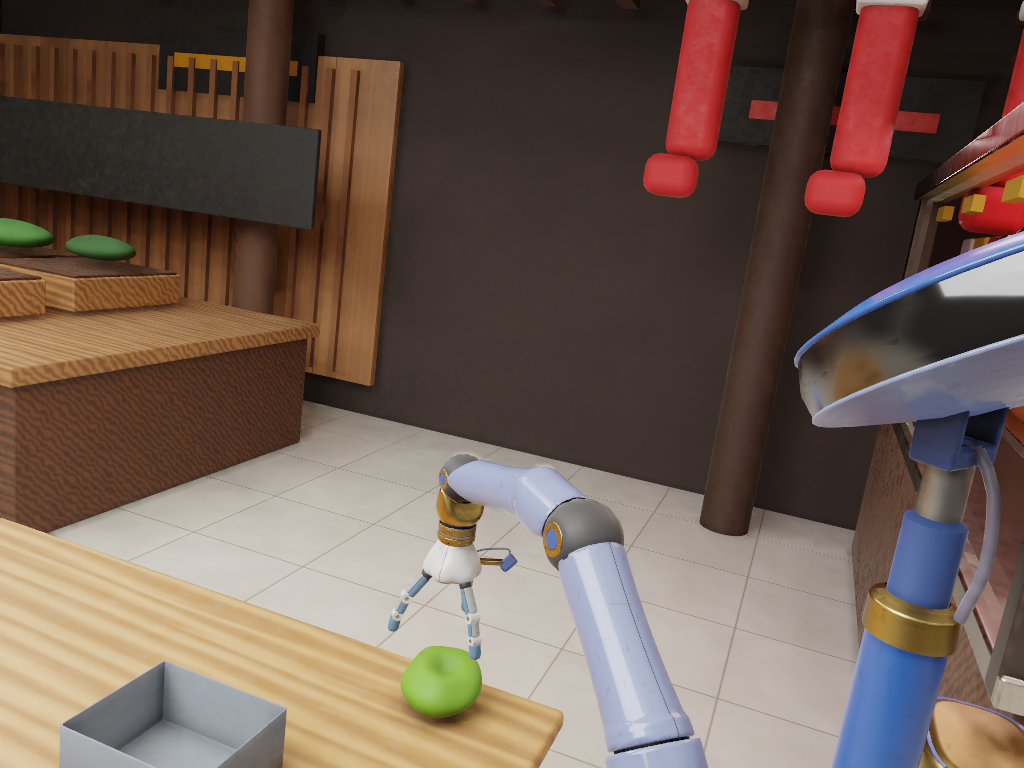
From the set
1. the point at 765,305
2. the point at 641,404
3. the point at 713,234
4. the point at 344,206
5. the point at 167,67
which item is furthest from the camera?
the point at 167,67

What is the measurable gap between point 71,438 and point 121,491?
0.434 meters

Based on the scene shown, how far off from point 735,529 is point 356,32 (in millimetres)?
4152

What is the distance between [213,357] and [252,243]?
1419 mm

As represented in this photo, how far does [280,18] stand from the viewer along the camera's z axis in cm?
520.1

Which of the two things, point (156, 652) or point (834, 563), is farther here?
point (834, 563)

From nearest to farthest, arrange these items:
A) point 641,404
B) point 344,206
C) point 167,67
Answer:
point 641,404 < point 344,206 < point 167,67

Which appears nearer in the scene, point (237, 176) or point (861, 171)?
point (861, 171)

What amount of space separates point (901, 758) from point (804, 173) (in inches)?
160.32

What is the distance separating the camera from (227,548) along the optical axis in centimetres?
362.8

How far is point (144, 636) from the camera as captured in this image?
56.23 inches

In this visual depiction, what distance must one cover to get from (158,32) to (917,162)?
546.1cm

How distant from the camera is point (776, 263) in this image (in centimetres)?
427.3

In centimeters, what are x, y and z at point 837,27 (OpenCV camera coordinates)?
(161.6, -177.0, 403.1)

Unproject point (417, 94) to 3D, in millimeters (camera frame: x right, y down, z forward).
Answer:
(-645, -1977, 5543)

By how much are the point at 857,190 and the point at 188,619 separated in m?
2.979

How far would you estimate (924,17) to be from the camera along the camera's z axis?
4177mm

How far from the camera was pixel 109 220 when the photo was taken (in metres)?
6.545

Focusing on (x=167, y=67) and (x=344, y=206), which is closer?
(x=344, y=206)

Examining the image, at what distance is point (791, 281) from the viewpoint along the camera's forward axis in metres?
4.305

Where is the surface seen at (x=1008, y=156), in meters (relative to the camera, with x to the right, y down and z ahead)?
(1.381, -0.633, 2.258)

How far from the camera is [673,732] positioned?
80.5 centimetres

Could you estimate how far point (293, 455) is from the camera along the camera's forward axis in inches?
195.75
